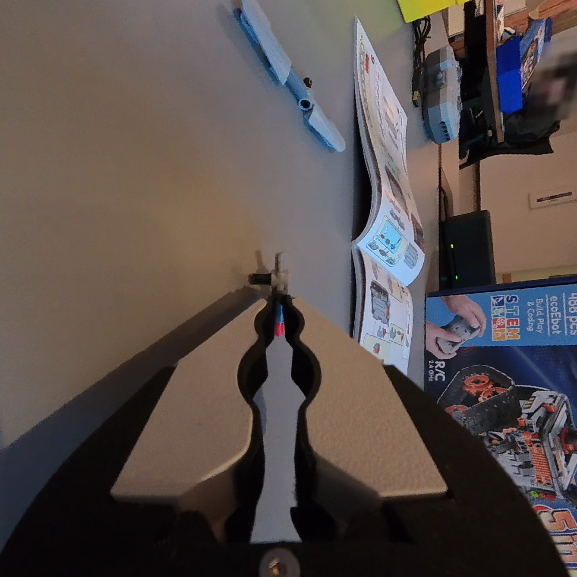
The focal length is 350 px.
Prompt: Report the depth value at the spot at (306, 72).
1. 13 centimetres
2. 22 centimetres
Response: 2.

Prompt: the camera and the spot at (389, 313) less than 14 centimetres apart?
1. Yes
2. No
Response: 2.

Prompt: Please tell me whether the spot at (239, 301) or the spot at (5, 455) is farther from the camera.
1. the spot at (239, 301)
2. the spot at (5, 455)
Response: 1.

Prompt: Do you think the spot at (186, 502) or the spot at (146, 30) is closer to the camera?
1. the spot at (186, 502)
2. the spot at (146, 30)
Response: 1.

